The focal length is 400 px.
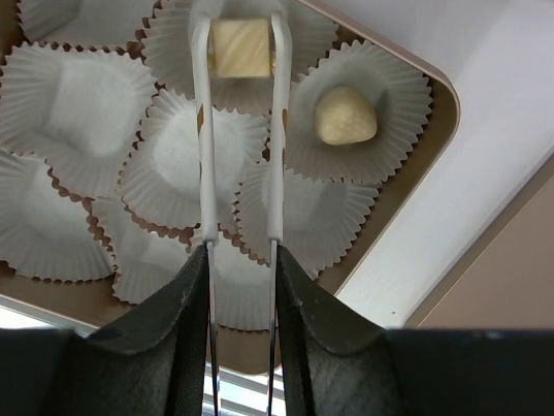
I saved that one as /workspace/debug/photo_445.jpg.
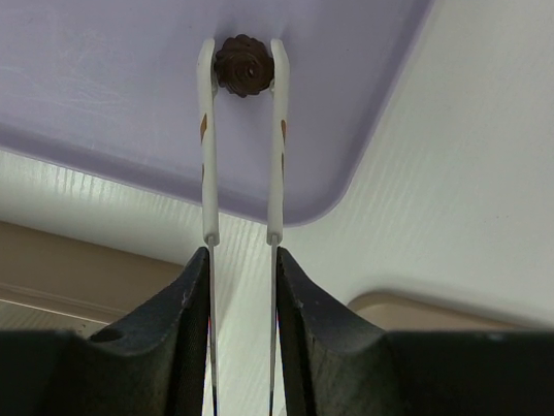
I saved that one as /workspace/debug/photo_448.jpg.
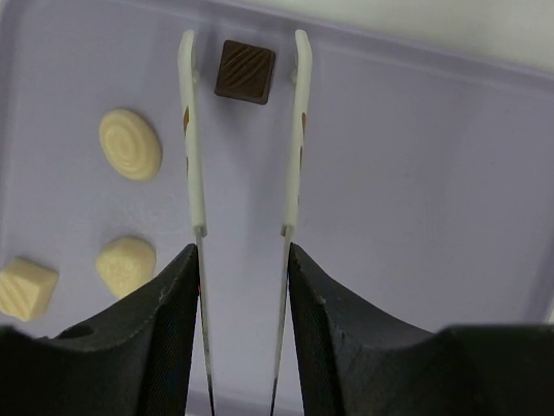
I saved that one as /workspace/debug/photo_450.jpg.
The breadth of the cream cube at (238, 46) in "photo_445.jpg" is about 2.6 cm.
